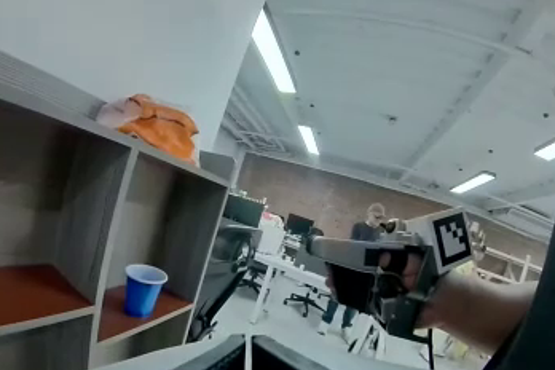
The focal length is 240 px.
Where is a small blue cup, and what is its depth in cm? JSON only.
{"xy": [142, 289], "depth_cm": 37.4}
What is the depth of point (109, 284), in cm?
43.7
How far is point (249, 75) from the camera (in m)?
2.948
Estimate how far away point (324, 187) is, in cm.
489.9
